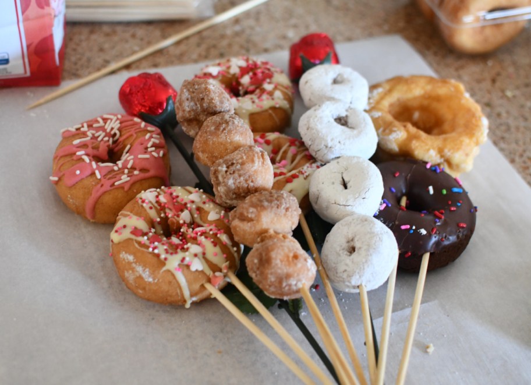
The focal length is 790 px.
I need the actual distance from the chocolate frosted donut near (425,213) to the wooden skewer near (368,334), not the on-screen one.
Approximately 9.9 centimetres.
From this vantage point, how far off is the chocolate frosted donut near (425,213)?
Approximately 51.4 centimetres.
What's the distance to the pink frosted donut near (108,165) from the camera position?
Approximately 53.2 centimetres.
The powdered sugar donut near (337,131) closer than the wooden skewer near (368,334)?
No.
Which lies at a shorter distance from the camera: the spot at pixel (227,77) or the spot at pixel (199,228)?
The spot at pixel (199,228).
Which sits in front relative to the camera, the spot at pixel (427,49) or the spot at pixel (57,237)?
The spot at pixel (57,237).
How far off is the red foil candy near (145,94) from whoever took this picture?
Approximately 57.2 centimetres.
